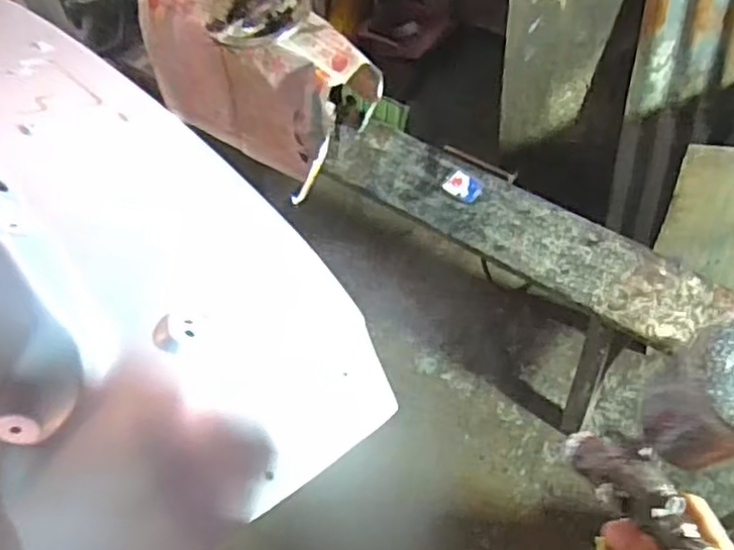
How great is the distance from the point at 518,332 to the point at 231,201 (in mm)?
1003

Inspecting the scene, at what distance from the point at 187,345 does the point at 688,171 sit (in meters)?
0.964

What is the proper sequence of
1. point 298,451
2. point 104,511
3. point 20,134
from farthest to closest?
point 20,134, point 298,451, point 104,511

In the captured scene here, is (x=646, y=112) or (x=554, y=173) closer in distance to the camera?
(x=646, y=112)

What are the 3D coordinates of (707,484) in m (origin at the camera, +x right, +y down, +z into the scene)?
(0.751, 0.462, 1.412)

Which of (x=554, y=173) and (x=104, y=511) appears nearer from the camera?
(x=104, y=511)

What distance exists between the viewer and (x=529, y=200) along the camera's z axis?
1.383m

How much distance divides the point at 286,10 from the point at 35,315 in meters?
0.979

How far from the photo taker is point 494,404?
1555mm

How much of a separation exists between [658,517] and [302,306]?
437 mm

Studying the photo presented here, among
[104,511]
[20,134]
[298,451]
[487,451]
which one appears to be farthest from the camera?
[487,451]

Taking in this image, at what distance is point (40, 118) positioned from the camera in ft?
2.875

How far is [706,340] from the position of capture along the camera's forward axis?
1.218 feet

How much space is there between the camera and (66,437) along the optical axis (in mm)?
569

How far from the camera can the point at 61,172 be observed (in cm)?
80.0

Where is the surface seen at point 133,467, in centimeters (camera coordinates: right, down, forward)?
(-18.0, 15.4, 55.9)

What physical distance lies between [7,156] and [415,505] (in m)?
1.046

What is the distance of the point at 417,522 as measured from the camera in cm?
145.3

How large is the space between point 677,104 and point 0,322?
1422 mm

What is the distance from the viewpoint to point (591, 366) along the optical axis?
4.186ft

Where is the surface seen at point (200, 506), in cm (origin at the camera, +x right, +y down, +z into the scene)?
(-12.7, 18.2, 54.5)

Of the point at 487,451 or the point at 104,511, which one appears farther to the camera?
the point at 487,451

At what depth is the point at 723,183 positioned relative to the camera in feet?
3.909
